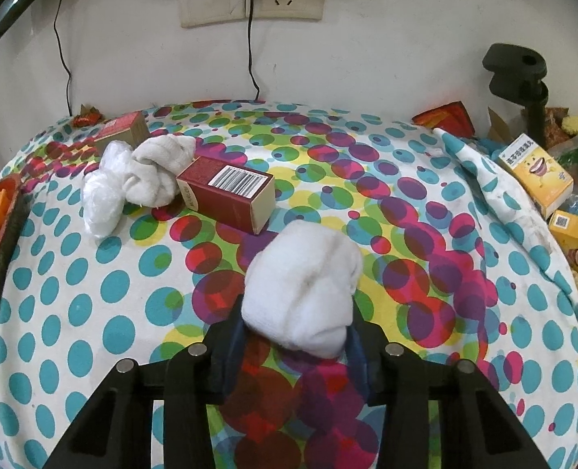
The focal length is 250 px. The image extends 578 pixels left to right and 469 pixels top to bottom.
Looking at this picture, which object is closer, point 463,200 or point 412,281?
point 412,281

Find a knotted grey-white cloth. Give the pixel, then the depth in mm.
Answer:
(158, 176), 156 mm

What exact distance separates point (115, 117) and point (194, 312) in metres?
0.394

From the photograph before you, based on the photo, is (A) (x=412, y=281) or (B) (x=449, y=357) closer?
(B) (x=449, y=357)

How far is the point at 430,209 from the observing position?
176mm

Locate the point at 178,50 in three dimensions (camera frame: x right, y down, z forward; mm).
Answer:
(-145, -241, 238)

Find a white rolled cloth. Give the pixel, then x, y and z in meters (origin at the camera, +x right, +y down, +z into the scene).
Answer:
(302, 283), at (0.005, 0.017, 0.088)

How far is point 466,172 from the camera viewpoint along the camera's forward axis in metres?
0.204

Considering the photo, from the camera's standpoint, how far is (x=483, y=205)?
18.4cm

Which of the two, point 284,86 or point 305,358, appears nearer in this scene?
point 305,358

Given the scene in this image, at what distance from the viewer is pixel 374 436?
84mm

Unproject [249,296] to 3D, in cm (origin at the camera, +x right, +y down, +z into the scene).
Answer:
(-1.5, 2.3, 9.2)

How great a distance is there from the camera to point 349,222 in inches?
6.57

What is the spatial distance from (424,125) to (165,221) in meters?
0.316

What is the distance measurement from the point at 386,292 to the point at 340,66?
0.846 ft

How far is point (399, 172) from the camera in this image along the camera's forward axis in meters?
0.205

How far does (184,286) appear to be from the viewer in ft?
0.444

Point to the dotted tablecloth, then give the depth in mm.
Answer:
(92, 308), 121 mm

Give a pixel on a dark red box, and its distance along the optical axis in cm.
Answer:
(230, 194), 14.1 cm

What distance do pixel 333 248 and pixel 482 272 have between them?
10.7cm

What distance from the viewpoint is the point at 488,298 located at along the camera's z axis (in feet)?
0.415
